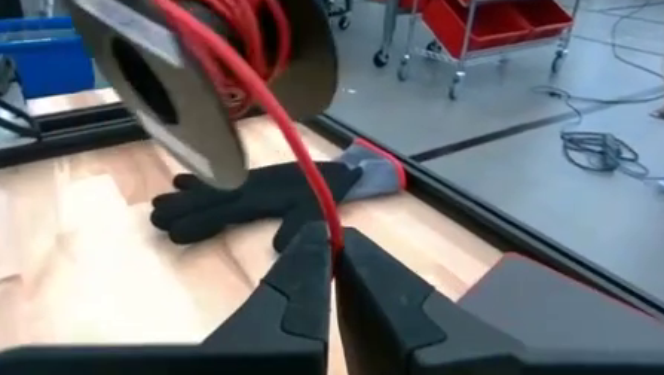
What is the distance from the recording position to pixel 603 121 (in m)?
2.74

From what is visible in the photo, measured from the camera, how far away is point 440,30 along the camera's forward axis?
295.1 centimetres

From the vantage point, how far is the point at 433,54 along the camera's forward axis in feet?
10.61

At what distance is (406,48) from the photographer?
3.23 meters

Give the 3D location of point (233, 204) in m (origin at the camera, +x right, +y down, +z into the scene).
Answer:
(-0.079, 0.013, 0.381)

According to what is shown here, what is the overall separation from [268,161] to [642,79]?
371.7cm

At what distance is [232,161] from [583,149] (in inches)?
101.81

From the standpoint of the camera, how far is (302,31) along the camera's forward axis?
10.7 cm

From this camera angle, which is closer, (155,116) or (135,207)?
(155,116)

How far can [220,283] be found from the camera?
0.33 meters

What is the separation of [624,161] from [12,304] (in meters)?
2.55

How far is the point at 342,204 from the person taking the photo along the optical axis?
421 millimetres

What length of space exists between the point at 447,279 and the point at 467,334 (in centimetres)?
29.7

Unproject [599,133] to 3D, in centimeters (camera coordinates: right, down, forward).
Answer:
(135.6, -28.1, 255.7)

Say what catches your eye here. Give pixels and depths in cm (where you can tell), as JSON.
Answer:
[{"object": "dark spool", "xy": [131, 55]}, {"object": "red cord", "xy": [241, 2]}, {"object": "black glove", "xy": [254, 203], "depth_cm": 38.8}]

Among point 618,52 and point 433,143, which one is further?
point 618,52

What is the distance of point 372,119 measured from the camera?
255.6 centimetres
